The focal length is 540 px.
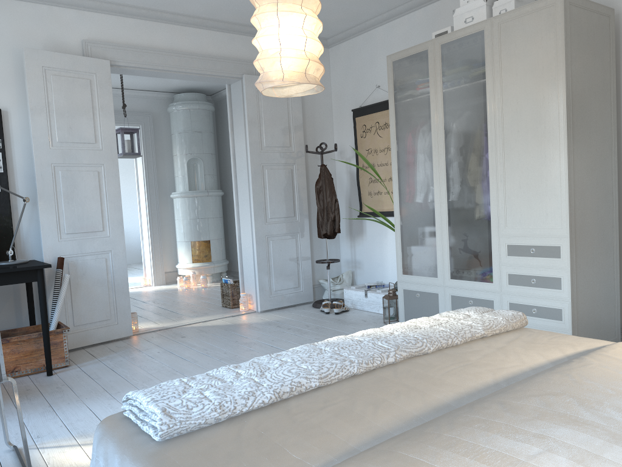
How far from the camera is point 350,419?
125 centimetres

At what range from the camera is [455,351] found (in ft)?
5.65

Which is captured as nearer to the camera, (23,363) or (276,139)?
(23,363)

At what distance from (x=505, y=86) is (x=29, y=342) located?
11.8 ft

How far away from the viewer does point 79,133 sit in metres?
4.31

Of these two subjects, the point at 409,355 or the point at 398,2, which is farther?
the point at 398,2

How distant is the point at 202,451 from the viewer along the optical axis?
1.16 metres

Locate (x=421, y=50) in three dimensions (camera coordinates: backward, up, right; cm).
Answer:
(-394, 141, 81)

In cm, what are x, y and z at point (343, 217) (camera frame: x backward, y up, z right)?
(-599, 29, 36)

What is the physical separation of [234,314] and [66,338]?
5.99 feet

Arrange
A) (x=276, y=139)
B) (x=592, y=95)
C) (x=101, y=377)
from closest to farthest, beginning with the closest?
(x=592, y=95), (x=101, y=377), (x=276, y=139)

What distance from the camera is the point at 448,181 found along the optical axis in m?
6.35

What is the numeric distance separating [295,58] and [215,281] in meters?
5.87

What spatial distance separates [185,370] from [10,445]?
1.24 meters

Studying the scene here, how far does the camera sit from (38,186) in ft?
13.4

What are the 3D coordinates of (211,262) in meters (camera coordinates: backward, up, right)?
(-7.76, -0.28, -1.44)

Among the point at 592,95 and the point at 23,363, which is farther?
the point at 23,363

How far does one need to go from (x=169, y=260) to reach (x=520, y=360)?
7.01 meters

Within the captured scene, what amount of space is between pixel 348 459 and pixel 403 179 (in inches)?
239

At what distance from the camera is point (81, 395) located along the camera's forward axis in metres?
3.22

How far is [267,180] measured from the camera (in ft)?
17.7

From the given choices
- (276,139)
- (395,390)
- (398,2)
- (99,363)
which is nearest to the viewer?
(395,390)

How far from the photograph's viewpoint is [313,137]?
5.83 meters
